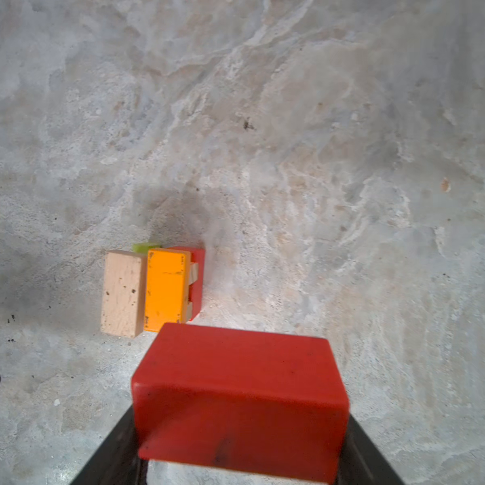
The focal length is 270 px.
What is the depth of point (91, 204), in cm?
28.0
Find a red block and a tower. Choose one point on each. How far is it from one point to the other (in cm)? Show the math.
Red block: at (238, 399), depth ≈ 7.3 cm
Tower: at (153, 289), depth ≈ 20.0 cm
Difference in the image plane ≈ 6.4 cm
Depth difference = 20.0 − 7.3 = 12.7 cm
Distance = √(difference in the image plane² + depth difference²) = √(6.4² + 12.7²) = 14.2 cm
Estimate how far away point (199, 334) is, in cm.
9.6
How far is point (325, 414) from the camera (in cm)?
7.2
